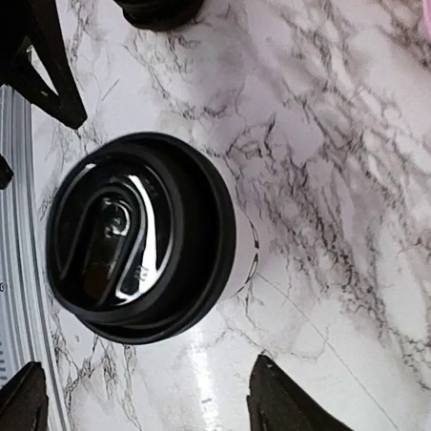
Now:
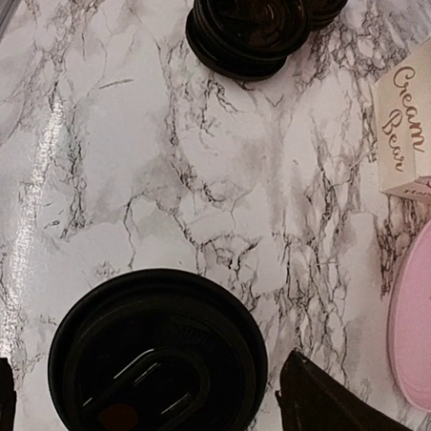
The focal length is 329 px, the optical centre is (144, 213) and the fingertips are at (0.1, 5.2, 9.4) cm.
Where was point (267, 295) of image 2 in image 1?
[312, 158]
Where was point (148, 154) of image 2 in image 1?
[153, 118]
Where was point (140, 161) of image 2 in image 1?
[150, 126]
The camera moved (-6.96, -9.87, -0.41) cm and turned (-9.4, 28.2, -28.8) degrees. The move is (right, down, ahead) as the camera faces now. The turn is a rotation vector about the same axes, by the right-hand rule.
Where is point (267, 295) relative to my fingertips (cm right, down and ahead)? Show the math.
In image 1: (312, 158)
Lens distortion: large, but it has little effect on this depth
With the camera's turn undone = (312, 158) rotated by (9.4, -28.2, 28.8) degrees = (162, 155)
Disparity in y = 155 - 295 = -140 px
Pixels from centre = 155 - 213 = -58 px
Depth = (focal length · move down - pixels from centre · move ahead) / disparity = (329 · (-9.87) - (-58) · (-0.41)) / (-140) = (-3247.23 - 23.78) / (-140) = -3271.01 / (-140) = 23.4 cm
Right of the camera ≈ 9.4 cm
Down from the camera ≈ 6.2 cm
From the fingertips = (right, down, depth) - fingertips = (9.4, 6.2, 23.4) - (0.1, 5.2, 9.4) = (9.3, 1.0, 14.0) cm
Between the fingers? no
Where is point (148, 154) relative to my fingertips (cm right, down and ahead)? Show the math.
In image 1: (153, 118)
Lens distortion: small
With the camera's turn undone = (153, 118) rotated by (9.4, -28.2, 28.8) degrees = (51, 22)
Disparity in y = 22 - 154 = -132 px
Pixels from centre = 22 - 213 = -191 px
Depth = (focal length · move down - pixels from centre · move ahead) / disparity = (329 · (-9.87) - (-191) · (-0.41)) / (-132) = (-3247.23 - 78.31) / (-132) = -3325.54 / (-132) = 25.2 cm
Right of the camera = (x - centre x) · depth / focal length = (148 - 144) · 25.2 / 329 = 0.3 cm
Down from the camera = (y - centre y) · depth / focal length = (154 - 213) · 25.2 / 329 = -4.5 cm
From the fingertips = (right, down, depth) - fingertips = (0.3, -4.5, 25.2) - (0.1, 5.2, 9.4) = (0.2, -9.7, 15.8) cm
Between the fingers? no
